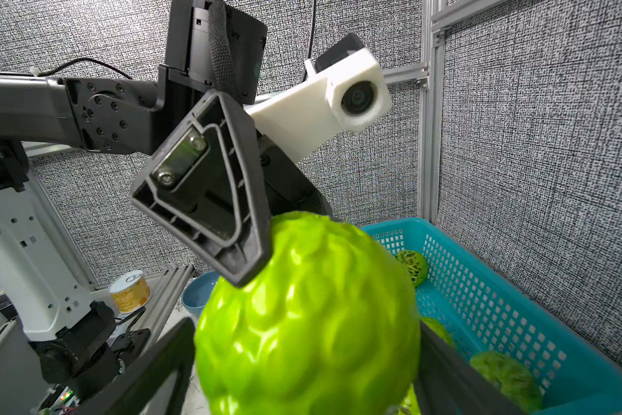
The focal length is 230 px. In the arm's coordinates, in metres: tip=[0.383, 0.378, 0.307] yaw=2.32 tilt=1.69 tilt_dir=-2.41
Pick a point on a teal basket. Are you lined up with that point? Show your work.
Teal basket: pixel (490, 319)
Spot straight below the gripper: (305, 333)
Offset right in the image ≈ 0.240 m
Offset up in the image ≈ 0.195 m
Image right, in the arm's axes = (cos(yaw), sin(yaw)) = (cos(2.32), sin(2.32)) = (-0.681, 0.732)
Image up, in the arm's axes = (-sin(yaw), cos(yaw)) = (-0.732, -0.681)
Move = offset right × image right + offset up × image up = 0.240 × (-0.681, 0.732) + 0.195 × (-0.732, -0.681) = (-0.306, 0.043) m
New position = tip + move = (0.383, 0.378) + (-0.306, 0.043) = (0.077, 0.421) m
Length of the move = √((-0.306)² + 0.043²) = 0.309 m
Lined up (within 0.02 m)? 0.309 ≥ 0.02, so no
